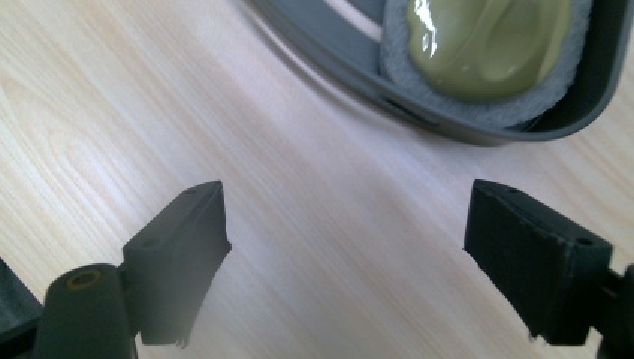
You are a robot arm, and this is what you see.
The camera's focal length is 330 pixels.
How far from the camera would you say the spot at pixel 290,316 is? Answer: 17.2cm
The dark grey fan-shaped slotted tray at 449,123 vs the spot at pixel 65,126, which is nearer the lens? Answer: the dark grey fan-shaped slotted tray at 449,123
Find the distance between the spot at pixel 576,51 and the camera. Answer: 13.2cm
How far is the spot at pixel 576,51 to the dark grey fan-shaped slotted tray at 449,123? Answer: 6.2cm
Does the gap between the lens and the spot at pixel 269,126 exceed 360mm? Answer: nope
